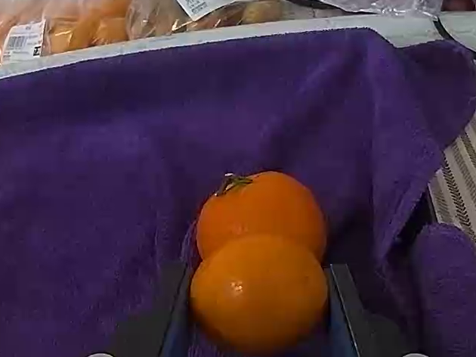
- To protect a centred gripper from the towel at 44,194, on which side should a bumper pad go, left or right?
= left
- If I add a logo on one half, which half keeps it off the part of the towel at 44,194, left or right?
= right
